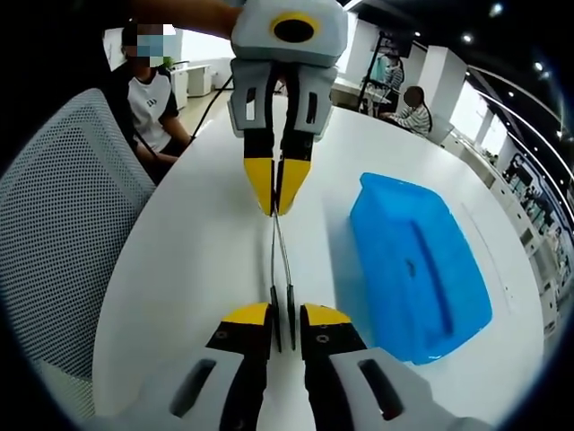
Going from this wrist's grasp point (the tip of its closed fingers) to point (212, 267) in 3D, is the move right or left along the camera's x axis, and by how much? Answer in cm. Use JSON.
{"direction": "left", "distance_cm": 6.5}

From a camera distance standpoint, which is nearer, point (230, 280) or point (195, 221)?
point (230, 280)

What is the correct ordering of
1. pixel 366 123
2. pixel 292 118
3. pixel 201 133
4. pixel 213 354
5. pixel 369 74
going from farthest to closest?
pixel 369 74, pixel 366 123, pixel 201 133, pixel 292 118, pixel 213 354

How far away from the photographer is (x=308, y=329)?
0.263ft

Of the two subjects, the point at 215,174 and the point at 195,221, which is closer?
the point at 195,221

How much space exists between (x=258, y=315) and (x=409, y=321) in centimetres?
8.7

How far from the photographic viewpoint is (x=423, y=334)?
0.376ft

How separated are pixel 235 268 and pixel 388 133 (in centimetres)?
59.3

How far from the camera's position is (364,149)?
34.5 cm

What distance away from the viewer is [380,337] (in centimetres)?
10.7

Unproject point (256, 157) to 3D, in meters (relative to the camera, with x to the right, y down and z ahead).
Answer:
(-0.023, -0.045, 0.131)

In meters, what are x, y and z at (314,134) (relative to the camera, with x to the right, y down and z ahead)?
(0.019, -0.064, 0.132)

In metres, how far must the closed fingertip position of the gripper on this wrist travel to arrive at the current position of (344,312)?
0.041

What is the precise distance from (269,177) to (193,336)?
12.7cm

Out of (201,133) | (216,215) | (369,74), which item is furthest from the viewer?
(369,74)

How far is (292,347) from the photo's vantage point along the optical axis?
0.350 feet

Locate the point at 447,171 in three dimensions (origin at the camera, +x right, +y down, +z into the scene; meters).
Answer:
(0.490, -0.147, 0.420)

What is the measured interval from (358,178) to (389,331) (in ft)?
0.708

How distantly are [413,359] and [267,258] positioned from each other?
0.434 feet

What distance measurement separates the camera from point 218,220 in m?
0.170

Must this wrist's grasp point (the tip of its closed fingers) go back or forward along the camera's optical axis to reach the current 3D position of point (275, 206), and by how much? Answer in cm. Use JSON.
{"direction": "forward", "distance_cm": 2.6}

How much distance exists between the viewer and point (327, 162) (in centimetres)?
27.7

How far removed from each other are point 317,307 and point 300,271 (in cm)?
4.9

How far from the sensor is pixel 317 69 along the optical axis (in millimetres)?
112

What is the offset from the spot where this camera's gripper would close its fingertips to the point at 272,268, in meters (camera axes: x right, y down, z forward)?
(-0.017, -0.022, 0.022)

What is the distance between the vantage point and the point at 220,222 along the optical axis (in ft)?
0.557

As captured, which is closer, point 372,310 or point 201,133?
point 372,310
